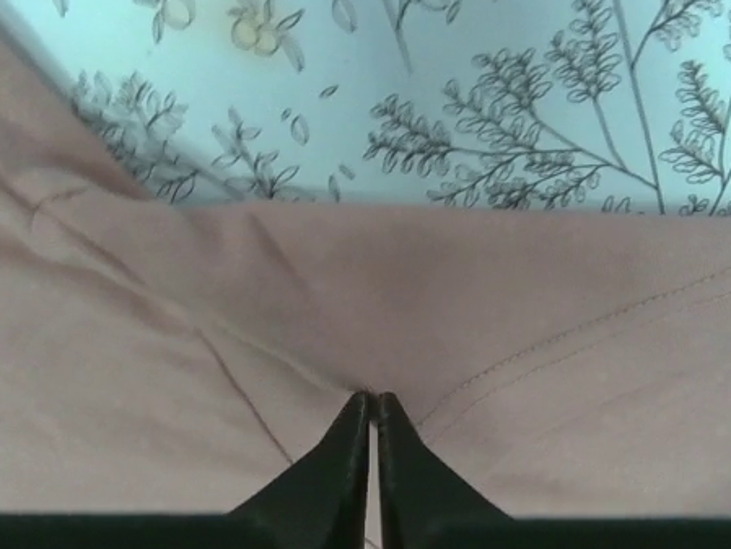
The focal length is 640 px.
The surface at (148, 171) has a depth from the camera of 0.136 m.
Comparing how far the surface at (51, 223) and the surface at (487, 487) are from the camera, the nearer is the surface at (51, 223).
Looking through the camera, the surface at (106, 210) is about 0.135 m away.
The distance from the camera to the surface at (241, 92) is 0.129 m.
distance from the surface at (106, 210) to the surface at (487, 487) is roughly 0.122 m
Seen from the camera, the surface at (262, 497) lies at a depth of 0.085 m.
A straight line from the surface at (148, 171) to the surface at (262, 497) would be 0.079 m long.
